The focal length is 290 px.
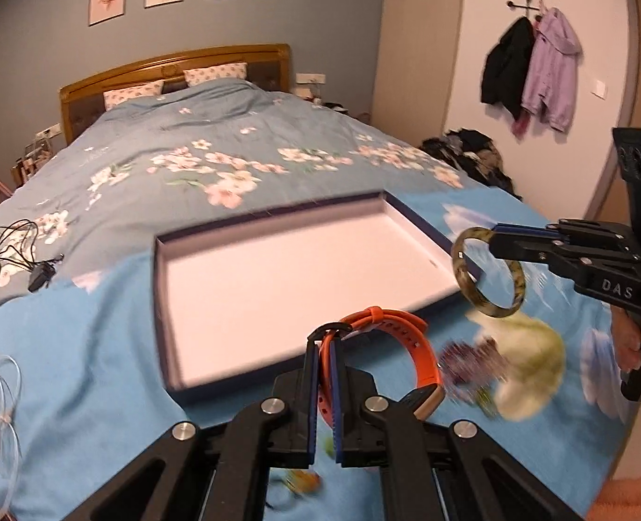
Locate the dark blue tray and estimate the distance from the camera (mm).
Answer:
(168, 310), 238 mm

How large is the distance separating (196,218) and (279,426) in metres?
0.461

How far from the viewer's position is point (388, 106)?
2.284 meters

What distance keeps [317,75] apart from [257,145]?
1.689 meters

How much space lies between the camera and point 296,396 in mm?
85

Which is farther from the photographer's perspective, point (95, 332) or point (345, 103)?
point (345, 103)

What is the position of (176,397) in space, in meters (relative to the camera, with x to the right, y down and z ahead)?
(-0.097, 0.091, 0.160)

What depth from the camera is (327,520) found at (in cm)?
11.9

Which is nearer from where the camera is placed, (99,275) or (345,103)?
(99,275)

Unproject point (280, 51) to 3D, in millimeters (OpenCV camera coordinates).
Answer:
(-309, -1630, 1792)

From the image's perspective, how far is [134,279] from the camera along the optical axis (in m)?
0.262

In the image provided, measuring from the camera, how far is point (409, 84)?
1948 mm

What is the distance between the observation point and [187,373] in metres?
0.192

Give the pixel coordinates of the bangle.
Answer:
[489,272]

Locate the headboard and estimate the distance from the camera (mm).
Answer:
(168, 67), 1496 mm

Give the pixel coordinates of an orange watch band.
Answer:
(404, 343)

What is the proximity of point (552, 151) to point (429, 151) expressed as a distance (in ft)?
2.649

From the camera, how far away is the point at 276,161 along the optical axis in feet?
2.580

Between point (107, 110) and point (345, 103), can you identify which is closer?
point (107, 110)

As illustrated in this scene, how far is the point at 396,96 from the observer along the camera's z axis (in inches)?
84.36

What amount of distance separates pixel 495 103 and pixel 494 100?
0.026 meters
